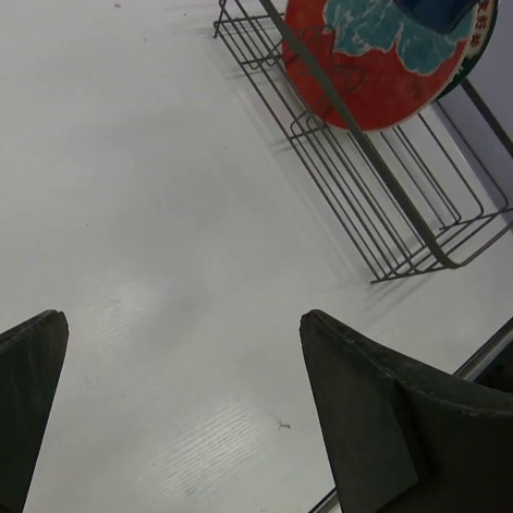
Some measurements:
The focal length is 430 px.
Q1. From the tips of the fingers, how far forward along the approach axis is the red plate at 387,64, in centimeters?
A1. Approximately 37.7cm.

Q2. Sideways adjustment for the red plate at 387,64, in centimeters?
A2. Best guess: 21.0cm to the right.

